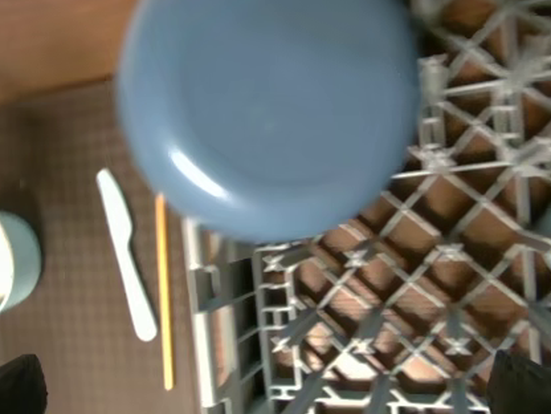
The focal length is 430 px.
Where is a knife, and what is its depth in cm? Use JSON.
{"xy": [119, 220], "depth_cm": 41.9}
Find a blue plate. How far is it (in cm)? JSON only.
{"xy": [266, 81], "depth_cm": 23.7}
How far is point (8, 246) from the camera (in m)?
0.430
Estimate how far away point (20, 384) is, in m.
0.083
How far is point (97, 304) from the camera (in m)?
0.440
